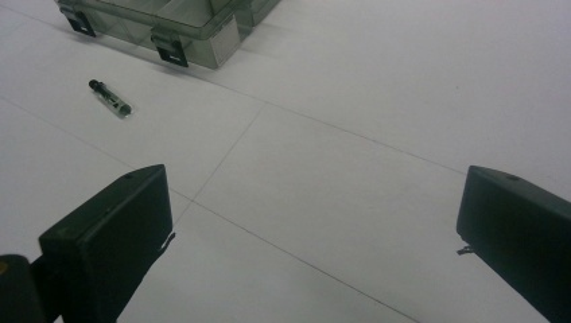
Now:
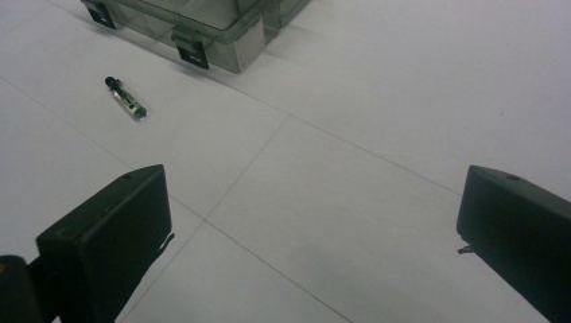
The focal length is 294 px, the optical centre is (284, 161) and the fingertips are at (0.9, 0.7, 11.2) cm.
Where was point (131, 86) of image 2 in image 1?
[115, 87]
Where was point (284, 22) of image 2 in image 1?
[257, 20]
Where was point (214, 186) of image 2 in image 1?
[200, 170]
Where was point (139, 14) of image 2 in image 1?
[118, 20]
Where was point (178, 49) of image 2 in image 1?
[158, 50]
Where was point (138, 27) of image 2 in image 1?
[118, 34]
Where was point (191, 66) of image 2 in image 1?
[172, 66]
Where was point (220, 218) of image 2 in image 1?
[206, 198]
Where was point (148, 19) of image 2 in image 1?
[128, 25]
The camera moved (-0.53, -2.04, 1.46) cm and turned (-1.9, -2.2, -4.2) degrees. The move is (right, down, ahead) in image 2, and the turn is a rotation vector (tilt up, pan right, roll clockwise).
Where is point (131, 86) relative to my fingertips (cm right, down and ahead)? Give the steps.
In image 1: (115, 87)
Lens distortion: small
Corrected for the turn = (115, 87) rotated by (1.9, 2.2, 4.2) degrees = (134, 67)
Shift in y = 67 - 86 = -19 px
Pixels from centre = 67 - 161 = -94 px
Depth = (focal length × move down - pixels from centre × move ahead) / shift = (294 × (-2.04) - (-94) × 1.46) / (-19) = (-599.76 - (-137.24)) / (-19) = -462.52 / (-19) = 24.3 cm
Right of the camera = (x - centre x) × depth / focal length = (131 - 284) × 24.3 / 294 = -12.6 cm
Down from the camera = (y - centre y) × depth / focal length = (86 - 161) × 24.3 / 294 = -6.2 cm
From the fingertips = (right, down, depth) - fingertips = (-12.6, -6.2, 24.3) - (0.9, 0.7, 11.2) = (-13.5, -6.9, 13.1) cm
Is that point where the fingertips would close? no
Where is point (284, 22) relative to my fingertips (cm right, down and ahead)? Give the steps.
In image 1: (257, 20)
Lens distortion: small
Corrected for the turn = (257, 20) rotated by (1.9, 2.2, 4.2) degrees = (279, 7)
Shift in y = 7 - 22 = -15 px
Pixels from centre = 7 - 161 = -154 px
Depth = (focal length × move down - pixels from centre × move ahead) / shift = (294 × (-2.04) - (-154) × 1.46) / (-15) = (-599.76 - (-224.84)) / (-15) = -374.92 / (-15) = 25.0 cm
Right of the camera = (x - centre x) × depth / focal length = (284 - 284) × 25.0 / 294 = 0.0 cm
Down from the camera = (y - centre y) × depth / focal length = (22 - 161) × 25.0 / 294 = -11.8 cm
From the fingertips = (right, down, depth) - fingertips = (0.0, -11.8, 25.0) - (0.9, 0.7, 11.2) = (-0.9, -12.5, 13.8) cm
Is that point where the fingertips would close? no
